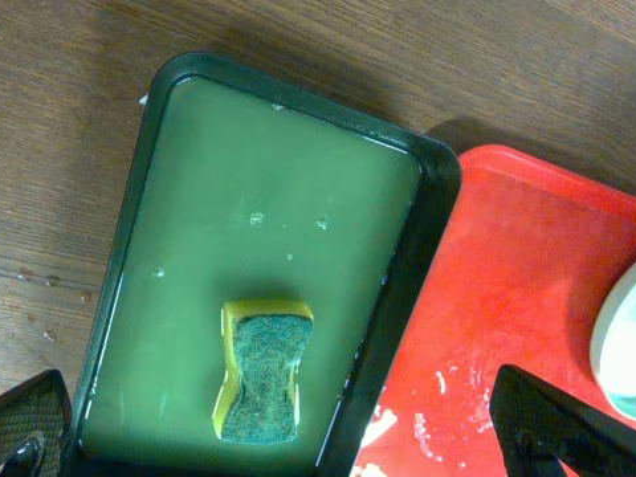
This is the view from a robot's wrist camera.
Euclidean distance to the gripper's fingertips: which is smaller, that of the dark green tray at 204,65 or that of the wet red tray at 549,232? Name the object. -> dark green tray
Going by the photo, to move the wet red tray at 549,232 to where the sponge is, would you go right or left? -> left
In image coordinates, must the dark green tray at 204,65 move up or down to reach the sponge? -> down
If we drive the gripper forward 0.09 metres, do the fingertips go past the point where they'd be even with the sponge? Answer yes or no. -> No
